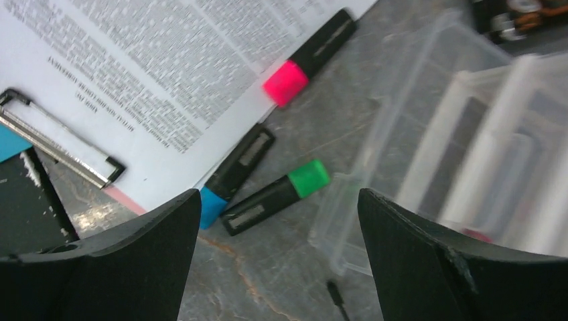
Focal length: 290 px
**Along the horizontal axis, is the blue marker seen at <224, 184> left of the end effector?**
yes

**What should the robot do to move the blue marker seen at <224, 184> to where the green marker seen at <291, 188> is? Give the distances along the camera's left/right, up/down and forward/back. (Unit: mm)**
58 to the right, then 6 down, then 16 forward

